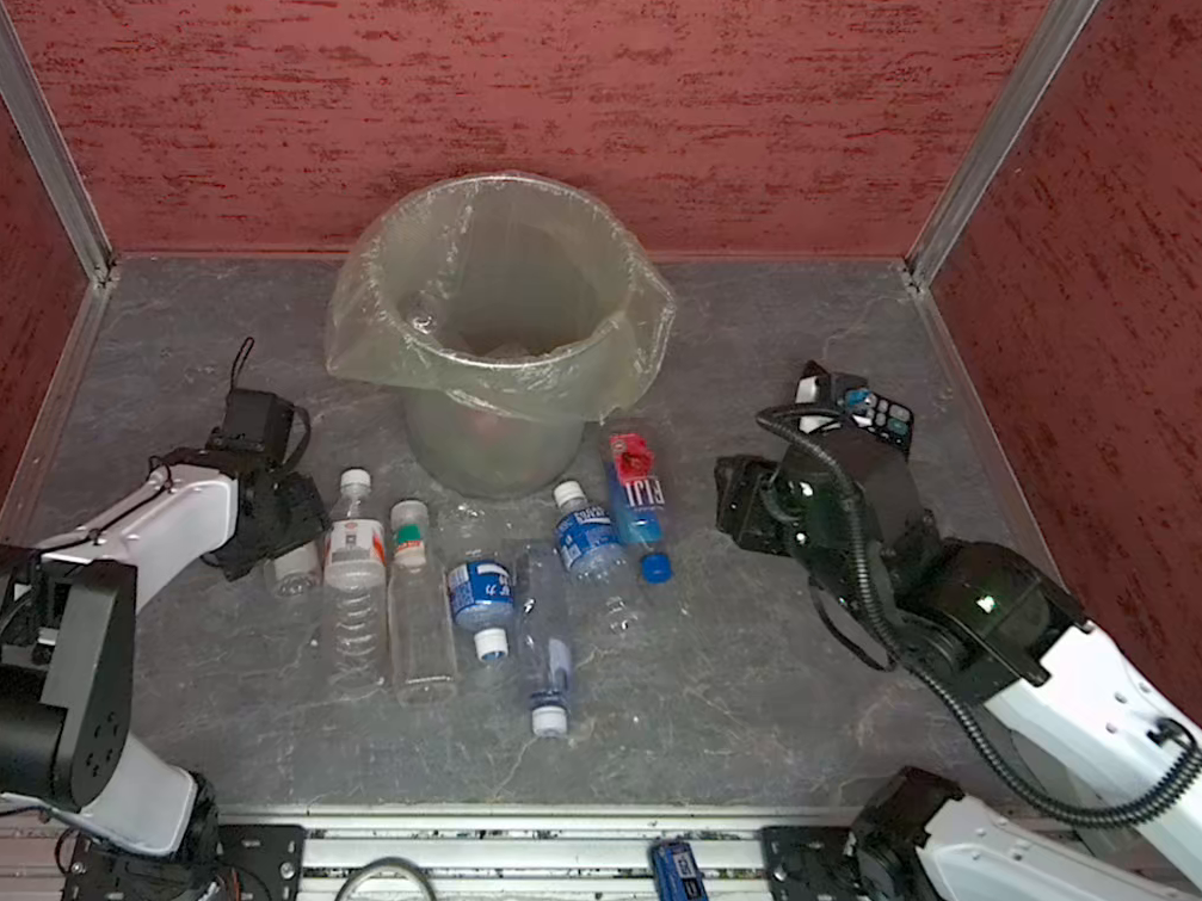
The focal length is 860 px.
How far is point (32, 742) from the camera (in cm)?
44.8
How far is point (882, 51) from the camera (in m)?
1.011
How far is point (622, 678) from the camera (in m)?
0.872
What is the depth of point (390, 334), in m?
0.789
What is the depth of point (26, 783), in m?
0.450
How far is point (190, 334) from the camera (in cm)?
115.6
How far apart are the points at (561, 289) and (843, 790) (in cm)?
55.8
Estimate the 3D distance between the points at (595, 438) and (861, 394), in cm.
42.2
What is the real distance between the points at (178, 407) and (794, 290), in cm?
84.3
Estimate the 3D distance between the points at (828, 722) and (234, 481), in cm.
61.8
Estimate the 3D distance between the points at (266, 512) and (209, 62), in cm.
57.7
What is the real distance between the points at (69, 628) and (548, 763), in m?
0.521
